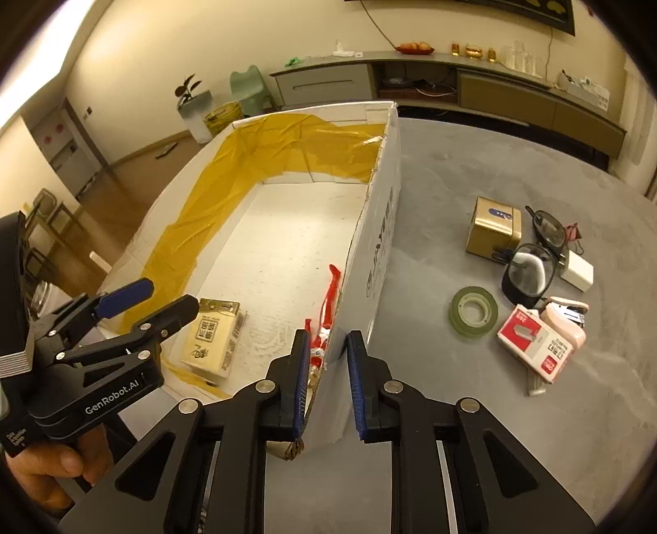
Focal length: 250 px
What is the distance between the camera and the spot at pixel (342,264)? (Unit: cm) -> around 26.5 cm
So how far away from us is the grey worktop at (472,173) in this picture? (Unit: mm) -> around 308 mm
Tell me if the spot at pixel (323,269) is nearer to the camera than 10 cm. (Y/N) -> N
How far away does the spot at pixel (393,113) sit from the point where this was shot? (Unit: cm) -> around 21.2 cm
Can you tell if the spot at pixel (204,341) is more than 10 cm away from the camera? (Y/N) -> Y
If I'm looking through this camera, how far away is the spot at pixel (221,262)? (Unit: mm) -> around 309 mm
